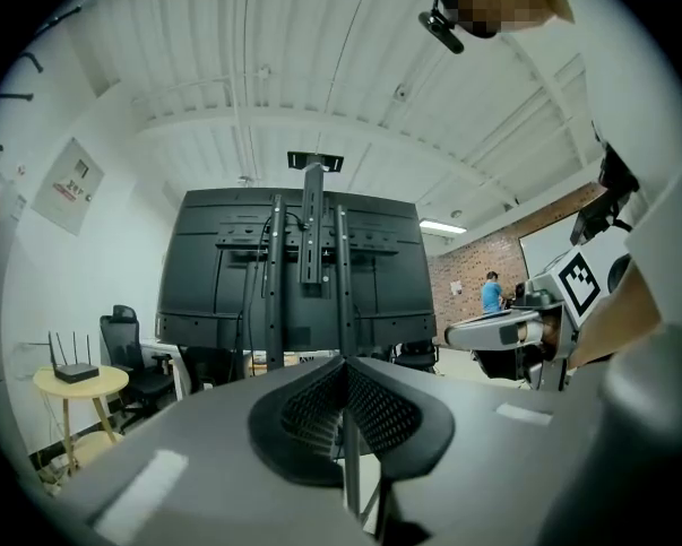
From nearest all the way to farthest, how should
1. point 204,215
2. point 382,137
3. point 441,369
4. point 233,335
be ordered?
point 233,335 < point 204,215 < point 382,137 < point 441,369

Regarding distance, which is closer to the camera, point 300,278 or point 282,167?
point 300,278

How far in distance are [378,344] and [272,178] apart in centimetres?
242.8

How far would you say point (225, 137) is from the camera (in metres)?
1.352

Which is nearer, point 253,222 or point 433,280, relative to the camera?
point 253,222

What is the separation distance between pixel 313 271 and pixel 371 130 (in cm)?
171.4

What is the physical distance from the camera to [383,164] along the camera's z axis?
1951 millimetres

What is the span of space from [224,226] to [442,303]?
4.818 m

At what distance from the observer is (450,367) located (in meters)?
2.460

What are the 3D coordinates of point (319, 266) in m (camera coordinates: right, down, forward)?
(-0.070, -0.022, 0.548)

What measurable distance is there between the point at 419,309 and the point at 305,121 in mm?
1770

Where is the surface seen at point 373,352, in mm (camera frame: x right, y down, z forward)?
(294, 713, 1435)

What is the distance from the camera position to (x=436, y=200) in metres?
2.635

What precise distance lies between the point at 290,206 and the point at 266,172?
5.997ft

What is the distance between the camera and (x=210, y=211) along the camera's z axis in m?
0.610

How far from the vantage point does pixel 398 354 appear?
2.291 meters

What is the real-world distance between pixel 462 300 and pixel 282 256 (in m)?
4.340

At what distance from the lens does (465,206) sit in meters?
2.651

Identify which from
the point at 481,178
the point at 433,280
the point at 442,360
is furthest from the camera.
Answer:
the point at 433,280

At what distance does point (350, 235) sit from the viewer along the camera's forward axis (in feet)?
1.980

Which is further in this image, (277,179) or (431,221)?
(431,221)

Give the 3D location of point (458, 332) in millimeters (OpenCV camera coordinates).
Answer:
(128, 66, 159)

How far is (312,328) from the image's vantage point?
21.55 inches
